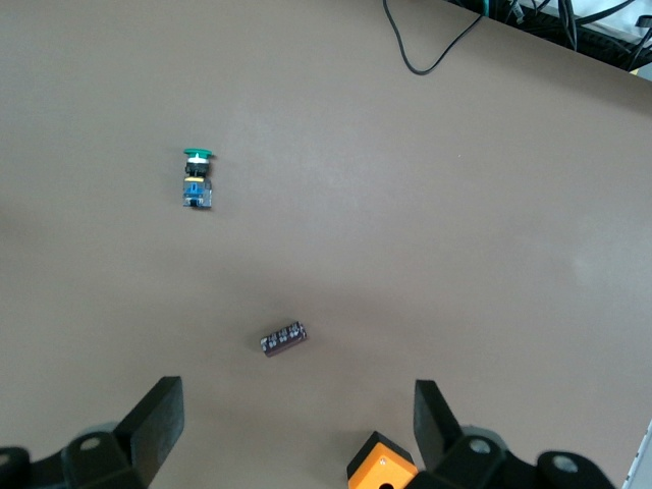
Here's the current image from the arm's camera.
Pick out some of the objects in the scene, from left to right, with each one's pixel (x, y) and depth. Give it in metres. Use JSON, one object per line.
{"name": "blue potentiometer", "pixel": [197, 186], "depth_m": 0.525}
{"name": "orange and black block", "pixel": [380, 464], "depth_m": 0.541}

